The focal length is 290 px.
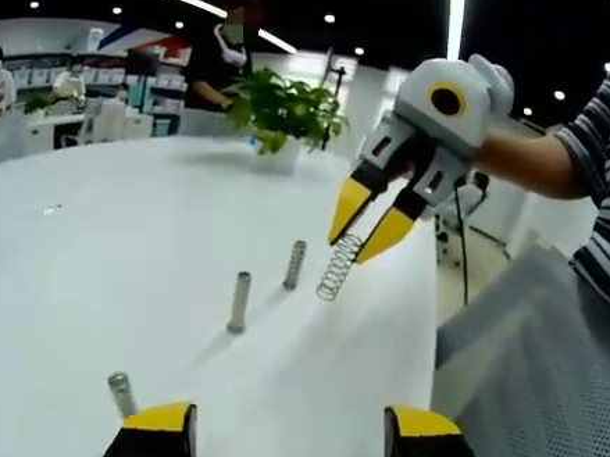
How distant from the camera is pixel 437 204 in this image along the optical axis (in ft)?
0.67

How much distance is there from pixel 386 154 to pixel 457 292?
2473 millimetres

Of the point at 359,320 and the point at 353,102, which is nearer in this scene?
the point at 359,320

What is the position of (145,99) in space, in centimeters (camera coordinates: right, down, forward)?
(-209.0, -181.1, 327.6)

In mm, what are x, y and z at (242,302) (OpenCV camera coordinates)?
(-51, 60, 232)

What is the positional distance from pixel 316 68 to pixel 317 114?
182.78 inches

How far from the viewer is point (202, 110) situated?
4.564ft

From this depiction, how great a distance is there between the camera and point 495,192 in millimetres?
4043

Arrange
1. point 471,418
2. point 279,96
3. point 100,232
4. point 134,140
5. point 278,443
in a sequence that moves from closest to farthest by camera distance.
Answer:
point 278,443 → point 471,418 → point 100,232 → point 279,96 → point 134,140

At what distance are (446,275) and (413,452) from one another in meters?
2.81

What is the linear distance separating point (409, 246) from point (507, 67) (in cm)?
441.3

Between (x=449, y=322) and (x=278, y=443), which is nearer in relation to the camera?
(x=278, y=443)

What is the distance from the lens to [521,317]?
24.0cm

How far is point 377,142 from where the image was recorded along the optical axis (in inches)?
8.75

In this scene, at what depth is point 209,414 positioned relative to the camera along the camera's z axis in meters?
0.16

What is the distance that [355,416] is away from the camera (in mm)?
186

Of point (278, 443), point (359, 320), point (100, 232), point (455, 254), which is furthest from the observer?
point (455, 254)

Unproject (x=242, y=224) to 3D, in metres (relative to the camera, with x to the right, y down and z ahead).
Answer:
(-0.100, -0.008, 0.467)

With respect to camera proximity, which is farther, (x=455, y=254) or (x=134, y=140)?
(x=455, y=254)

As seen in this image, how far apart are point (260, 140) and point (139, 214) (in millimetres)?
507

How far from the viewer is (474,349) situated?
0.28 m

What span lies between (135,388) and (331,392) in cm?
14.9

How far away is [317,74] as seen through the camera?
187.67 inches
